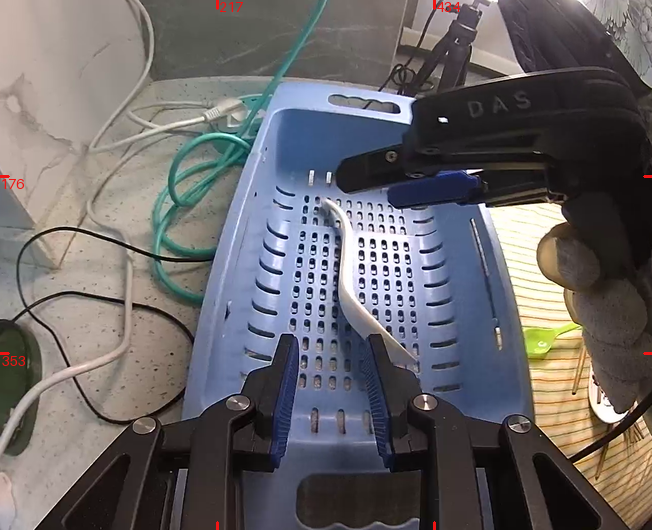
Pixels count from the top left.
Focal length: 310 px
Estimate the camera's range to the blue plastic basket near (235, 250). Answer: About 177 mm.
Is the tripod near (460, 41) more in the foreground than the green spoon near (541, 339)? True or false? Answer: false
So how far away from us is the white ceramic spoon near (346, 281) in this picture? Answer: It's roughly 237 mm from the lens.
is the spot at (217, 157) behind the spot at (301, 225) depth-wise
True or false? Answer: true
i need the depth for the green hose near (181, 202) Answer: I'd say 264 mm.
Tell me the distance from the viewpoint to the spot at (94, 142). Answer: Looks like 272 mm.
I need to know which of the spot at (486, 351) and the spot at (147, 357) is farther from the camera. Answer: That would be the spot at (147, 357).
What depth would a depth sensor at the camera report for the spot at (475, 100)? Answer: 79 mm or so.
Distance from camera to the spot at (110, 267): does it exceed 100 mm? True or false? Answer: true
